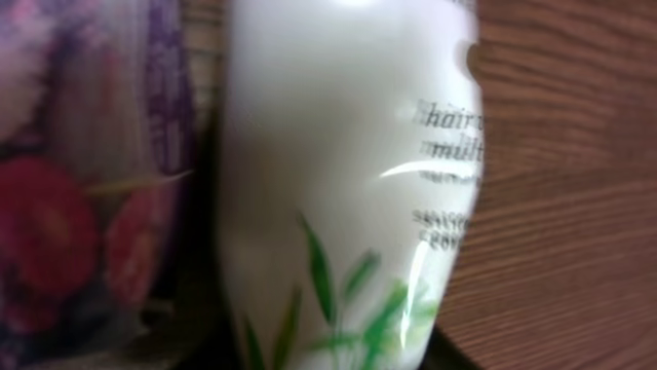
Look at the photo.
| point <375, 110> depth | 76 mm |
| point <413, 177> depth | 72 mm |
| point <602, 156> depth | 155 mm |
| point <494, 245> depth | 135 mm |
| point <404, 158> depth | 73 mm |
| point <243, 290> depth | 67 mm |
